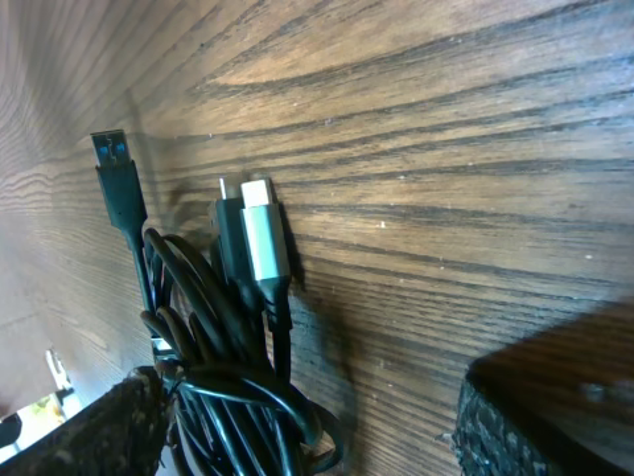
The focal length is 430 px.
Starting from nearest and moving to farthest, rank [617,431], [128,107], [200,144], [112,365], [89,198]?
[617,431] → [200,144] → [128,107] → [89,198] → [112,365]

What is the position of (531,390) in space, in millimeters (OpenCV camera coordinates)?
(43, 30, 85)

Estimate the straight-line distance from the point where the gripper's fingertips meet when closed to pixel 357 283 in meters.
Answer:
0.029

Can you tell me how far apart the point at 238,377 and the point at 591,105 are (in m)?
0.099

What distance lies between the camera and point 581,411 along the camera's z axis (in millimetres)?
79

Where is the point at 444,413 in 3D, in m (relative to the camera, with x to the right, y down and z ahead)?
(0.031, 0.043, 0.105)

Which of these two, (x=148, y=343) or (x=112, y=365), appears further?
(x=112, y=365)

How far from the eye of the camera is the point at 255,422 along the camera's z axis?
0.390 feet

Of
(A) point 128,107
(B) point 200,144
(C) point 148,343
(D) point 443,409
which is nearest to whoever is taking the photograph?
(D) point 443,409

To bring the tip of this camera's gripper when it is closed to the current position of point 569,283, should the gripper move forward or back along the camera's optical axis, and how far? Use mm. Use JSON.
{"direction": "back", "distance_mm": 23}

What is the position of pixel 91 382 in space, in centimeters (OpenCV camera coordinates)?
(-30.4, 19.5, 57.7)

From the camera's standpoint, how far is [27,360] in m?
0.767

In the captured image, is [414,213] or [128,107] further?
[128,107]

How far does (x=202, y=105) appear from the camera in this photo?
0.431 feet

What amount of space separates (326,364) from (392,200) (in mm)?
65

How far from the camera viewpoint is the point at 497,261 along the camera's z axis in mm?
80

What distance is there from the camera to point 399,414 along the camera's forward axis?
0.118m

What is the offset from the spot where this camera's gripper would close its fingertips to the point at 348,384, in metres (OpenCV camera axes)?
(0.009, 0.010, 0.035)

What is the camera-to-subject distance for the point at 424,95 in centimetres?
7.8

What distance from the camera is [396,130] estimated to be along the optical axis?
8.5 centimetres

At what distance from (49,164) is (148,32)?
21.3cm

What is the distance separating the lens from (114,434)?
0.227 ft

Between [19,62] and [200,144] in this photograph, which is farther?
[19,62]

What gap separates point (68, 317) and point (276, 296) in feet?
1.605

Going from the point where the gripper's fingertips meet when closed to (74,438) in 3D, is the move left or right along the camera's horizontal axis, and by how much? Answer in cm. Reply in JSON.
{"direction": "left", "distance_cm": 3.6}

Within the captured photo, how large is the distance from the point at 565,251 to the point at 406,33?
4.7 cm

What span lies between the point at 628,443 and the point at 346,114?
8.1cm
